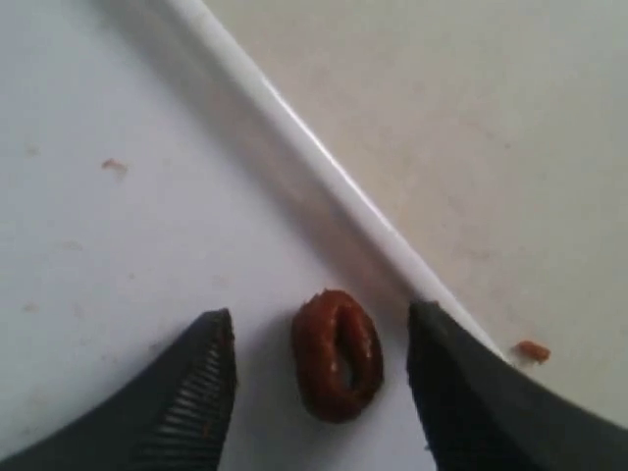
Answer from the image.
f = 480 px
left-right and up-down from the gripper's centerline to the tray located at (119,255)	0.051 metres left, 0.019 metres up
approach-axis distance from fingertips to the tray located at (119,255)	0.011 metres
